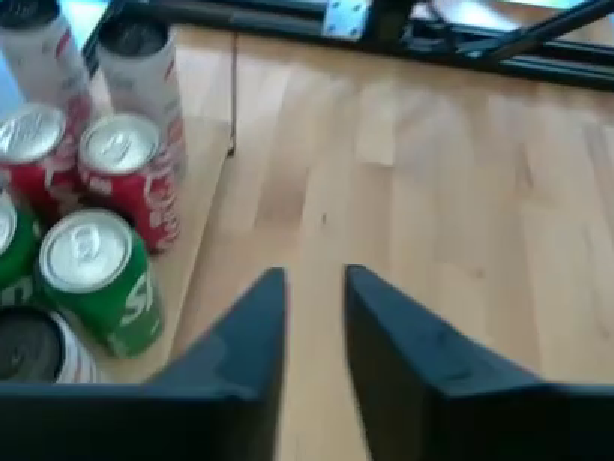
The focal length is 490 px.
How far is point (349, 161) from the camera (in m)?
0.56
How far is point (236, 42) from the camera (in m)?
0.67
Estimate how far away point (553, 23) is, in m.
0.59
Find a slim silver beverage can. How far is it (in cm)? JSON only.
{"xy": [29, 23], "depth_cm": 36.6}
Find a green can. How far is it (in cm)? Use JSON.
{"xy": [93, 257], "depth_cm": 29.4}
